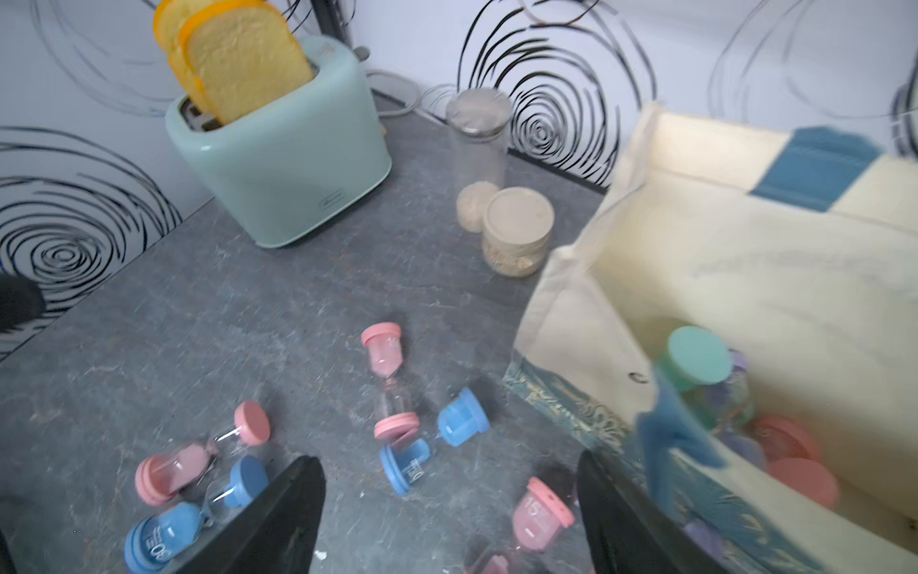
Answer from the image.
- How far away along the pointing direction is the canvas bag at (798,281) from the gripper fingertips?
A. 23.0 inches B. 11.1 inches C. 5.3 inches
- C
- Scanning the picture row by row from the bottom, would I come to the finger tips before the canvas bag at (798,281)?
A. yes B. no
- A
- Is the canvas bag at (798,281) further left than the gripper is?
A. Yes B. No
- B
